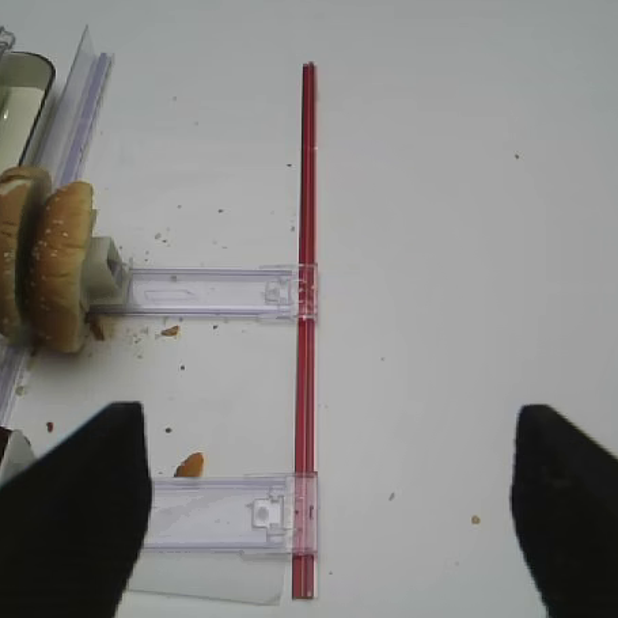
(1) In this image, how far are the gripper's fingertips from the red strip at (x=306, y=239) in centimeters?
Solution: 30
